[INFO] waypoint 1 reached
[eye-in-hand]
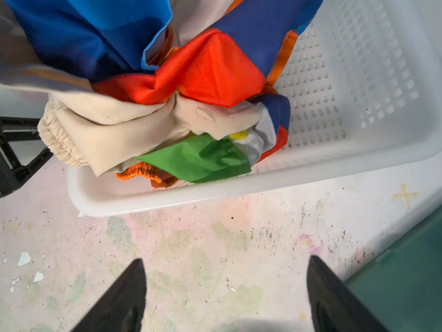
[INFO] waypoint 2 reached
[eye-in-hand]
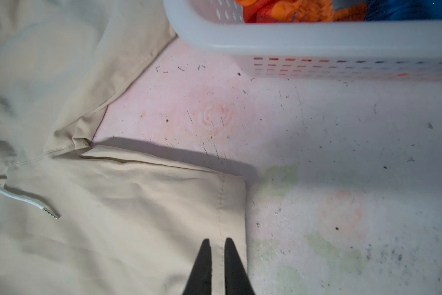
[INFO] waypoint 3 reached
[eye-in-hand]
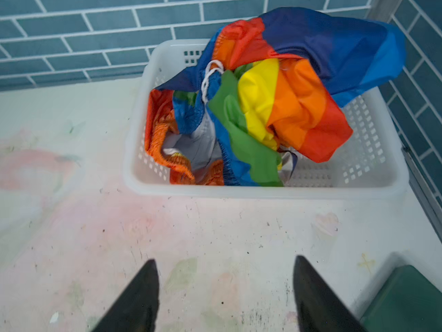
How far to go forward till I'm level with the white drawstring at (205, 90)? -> 29.5 cm
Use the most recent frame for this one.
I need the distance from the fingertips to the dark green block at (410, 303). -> 33.4 cm
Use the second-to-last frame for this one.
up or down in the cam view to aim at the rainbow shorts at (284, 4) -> Up
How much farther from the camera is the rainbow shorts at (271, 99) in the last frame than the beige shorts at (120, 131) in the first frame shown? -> 9.3 cm
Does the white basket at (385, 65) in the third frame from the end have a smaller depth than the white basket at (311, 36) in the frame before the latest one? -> No
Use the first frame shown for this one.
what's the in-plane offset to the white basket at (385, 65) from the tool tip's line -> 17.0 cm to the right and 4.1 cm up
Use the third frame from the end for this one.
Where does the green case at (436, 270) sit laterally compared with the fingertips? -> 22.0 cm to the right
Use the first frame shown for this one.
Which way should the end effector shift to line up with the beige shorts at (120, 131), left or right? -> Left
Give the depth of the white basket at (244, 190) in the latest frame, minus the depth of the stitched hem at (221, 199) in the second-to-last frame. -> 10.8 cm
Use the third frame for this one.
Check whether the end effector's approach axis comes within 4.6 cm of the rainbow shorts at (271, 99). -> No
